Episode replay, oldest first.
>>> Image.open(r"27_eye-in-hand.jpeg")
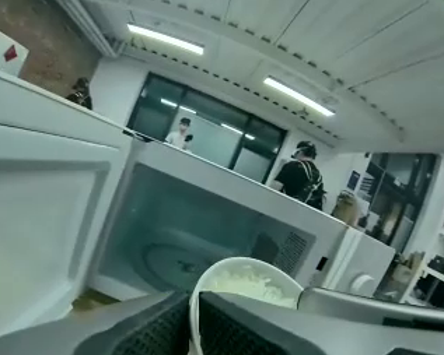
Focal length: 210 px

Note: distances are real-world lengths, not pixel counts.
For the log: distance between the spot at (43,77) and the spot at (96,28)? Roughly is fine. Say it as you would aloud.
one hundred nineteen centimetres

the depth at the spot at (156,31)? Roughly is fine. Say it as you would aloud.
two hundred fifty-eight centimetres

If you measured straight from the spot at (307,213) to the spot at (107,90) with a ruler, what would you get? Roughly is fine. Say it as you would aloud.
four hundred ninety-two centimetres

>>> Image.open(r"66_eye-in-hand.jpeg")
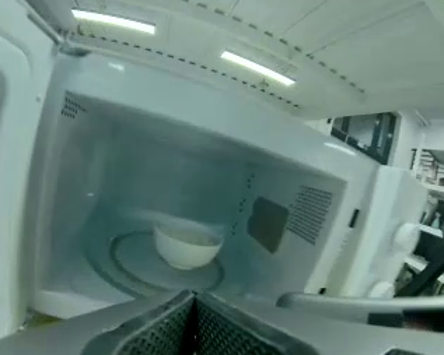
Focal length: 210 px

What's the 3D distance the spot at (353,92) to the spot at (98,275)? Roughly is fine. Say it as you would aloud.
four hundred fourteen centimetres

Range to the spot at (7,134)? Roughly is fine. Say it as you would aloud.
eight centimetres

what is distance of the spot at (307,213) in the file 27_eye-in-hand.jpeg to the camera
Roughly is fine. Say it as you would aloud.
twenty-nine centimetres

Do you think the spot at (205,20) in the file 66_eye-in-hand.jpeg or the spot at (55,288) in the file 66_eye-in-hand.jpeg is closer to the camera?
the spot at (55,288) in the file 66_eye-in-hand.jpeg

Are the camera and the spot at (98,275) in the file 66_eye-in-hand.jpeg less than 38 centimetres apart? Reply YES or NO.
YES

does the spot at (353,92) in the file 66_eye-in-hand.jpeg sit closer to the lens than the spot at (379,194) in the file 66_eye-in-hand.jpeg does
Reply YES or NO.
NO

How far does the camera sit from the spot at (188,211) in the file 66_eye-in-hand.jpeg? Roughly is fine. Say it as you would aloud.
forty-five centimetres

